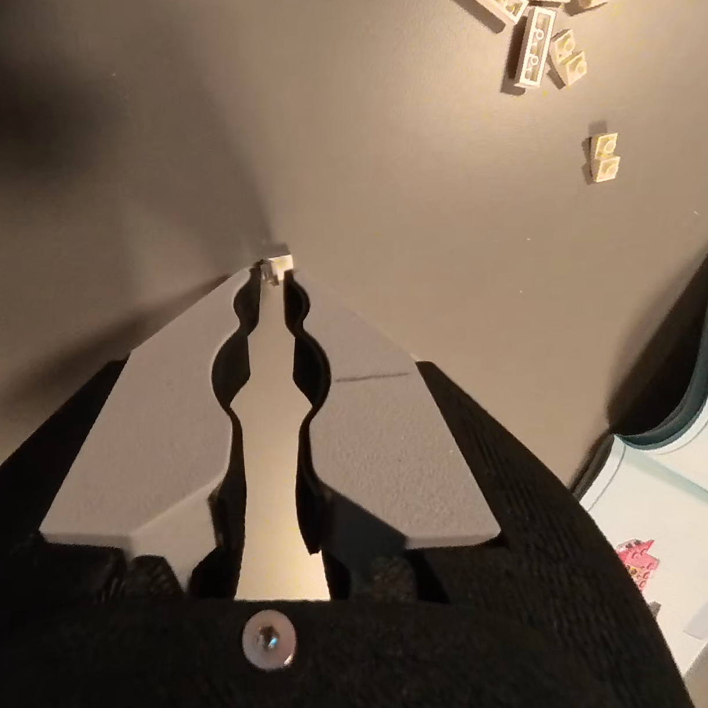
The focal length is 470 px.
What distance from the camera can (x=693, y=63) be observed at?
0.194 metres

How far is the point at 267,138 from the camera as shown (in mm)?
145

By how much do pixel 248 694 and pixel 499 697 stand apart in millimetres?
25

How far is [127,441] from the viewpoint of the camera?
0.243 ft

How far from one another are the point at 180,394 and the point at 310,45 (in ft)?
0.402

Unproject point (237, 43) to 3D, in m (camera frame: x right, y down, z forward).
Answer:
(-0.038, -0.097, 0.134)

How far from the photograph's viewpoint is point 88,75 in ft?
0.397

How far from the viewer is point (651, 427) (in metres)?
0.239

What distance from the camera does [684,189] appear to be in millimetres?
208

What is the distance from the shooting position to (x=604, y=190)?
7.70 inches

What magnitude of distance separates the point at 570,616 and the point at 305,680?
33 mm

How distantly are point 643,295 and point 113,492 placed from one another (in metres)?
0.217

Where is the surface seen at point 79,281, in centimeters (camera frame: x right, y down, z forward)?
(-9.0, -2.3, 13.6)

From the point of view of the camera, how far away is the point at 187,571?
0.242 feet

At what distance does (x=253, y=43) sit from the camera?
13.6 centimetres

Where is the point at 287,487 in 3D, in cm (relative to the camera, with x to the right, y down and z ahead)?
(-2.9, 5.0, 18.3)
